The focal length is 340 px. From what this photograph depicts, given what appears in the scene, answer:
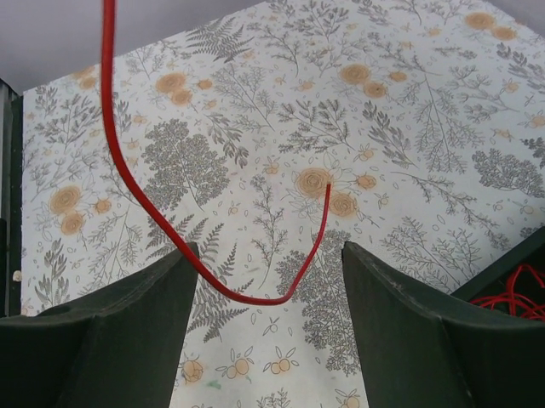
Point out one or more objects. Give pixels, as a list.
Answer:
- thin red cable [109, 85]

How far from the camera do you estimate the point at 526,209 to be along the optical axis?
0.32 meters

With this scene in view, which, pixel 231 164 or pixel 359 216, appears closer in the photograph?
pixel 359 216

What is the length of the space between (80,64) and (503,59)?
656 mm

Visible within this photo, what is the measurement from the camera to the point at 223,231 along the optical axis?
35.5cm

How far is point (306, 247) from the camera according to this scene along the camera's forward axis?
0.33 m

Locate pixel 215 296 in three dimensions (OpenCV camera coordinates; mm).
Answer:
(-55, 85, 321)

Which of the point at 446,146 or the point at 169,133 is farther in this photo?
the point at 169,133

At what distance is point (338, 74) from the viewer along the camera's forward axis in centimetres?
45.3

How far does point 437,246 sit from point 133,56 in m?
0.53

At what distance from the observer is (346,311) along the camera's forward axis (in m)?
0.30

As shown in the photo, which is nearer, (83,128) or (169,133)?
(169,133)

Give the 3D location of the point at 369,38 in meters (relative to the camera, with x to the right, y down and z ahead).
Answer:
(0.140, -0.246, 0.482)

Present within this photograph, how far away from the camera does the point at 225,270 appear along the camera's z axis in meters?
0.33

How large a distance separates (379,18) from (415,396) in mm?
556

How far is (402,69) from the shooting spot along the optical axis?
1.447 ft

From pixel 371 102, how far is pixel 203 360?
34.9 cm

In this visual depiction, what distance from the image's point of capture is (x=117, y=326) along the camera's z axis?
7.3cm
